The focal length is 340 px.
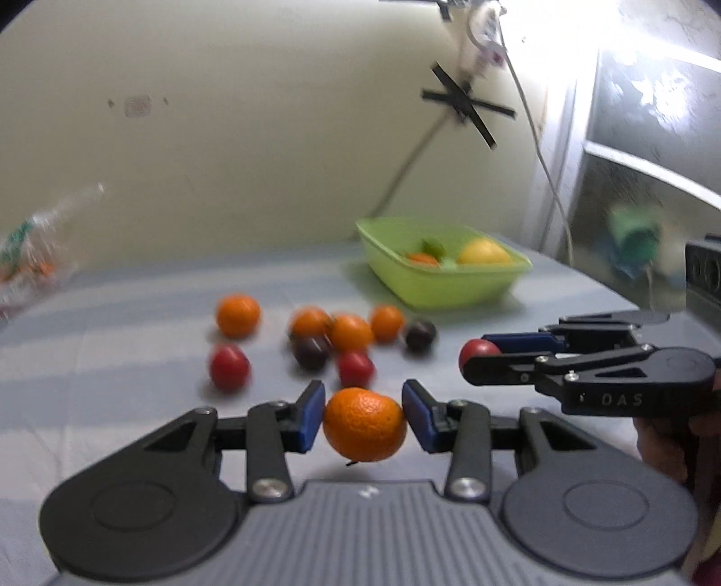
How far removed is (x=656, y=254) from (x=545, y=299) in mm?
369

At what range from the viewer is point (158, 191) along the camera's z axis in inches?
14.35

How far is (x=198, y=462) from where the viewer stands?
0.063 m

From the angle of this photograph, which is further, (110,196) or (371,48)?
(371,48)

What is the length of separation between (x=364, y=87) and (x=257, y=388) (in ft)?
1.434

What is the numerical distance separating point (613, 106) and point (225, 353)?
81.3 centimetres

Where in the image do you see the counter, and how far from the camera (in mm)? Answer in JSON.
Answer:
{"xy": [112, 324], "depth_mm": 262}

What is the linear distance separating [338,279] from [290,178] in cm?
17.7

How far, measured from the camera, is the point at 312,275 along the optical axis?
402 millimetres

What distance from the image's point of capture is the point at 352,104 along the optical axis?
42.7cm

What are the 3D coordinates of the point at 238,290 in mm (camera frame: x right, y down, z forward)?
(-143, -21, 350)

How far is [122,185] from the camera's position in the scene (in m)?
0.333

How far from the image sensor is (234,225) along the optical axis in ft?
1.456

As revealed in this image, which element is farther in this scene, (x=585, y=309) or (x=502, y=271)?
(x=585, y=309)

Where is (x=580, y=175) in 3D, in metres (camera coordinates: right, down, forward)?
(0.470, -0.301, 0.598)

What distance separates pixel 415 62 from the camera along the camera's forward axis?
42.5cm

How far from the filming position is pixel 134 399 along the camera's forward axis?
0.193 meters

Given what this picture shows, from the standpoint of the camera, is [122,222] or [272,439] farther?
[122,222]
